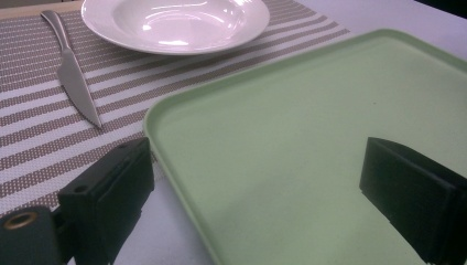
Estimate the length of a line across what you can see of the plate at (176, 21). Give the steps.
Actual size ≈ 18.0 cm
Opposite edges: (88, 27), (265, 27)
Apparent size = 265 - 88 = 177 px
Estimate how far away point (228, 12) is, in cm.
32.0
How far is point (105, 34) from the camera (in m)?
0.226
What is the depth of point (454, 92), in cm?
27.5
